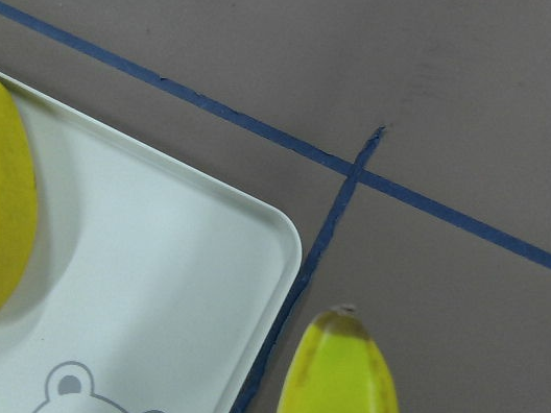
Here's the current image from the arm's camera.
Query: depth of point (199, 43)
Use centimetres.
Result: 37.9 centimetres
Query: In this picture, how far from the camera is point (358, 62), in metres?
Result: 0.360 metres
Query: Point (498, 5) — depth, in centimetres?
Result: 35.4 centimetres
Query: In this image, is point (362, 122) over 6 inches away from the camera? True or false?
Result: true
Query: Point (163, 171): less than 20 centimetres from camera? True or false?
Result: false
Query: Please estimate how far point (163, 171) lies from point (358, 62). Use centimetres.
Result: 16.6 centimetres
